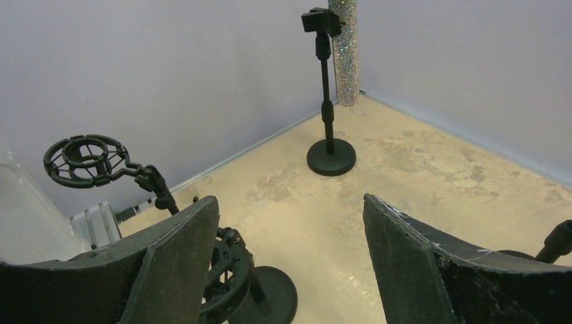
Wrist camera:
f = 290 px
The clip at (320, 20) lies at roughly 46 centimetres from the camera.
Looking through the camera, pixel (123, 15) is about 50 centimetres away.
The additional distance from the camera to pixel (430, 170), beyond pixel (278, 277), is 14 centimetres.
In this image, the depth of pixel (405, 183) is roughly 59 centimetres.
The distance from the camera to pixel (53, 69) is 48 centimetres.
Pixel (539, 138) is at a depth of 56 centimetres.
Relative to the camera, pixel (425, 219) sits at a depth of 52 centimetres.
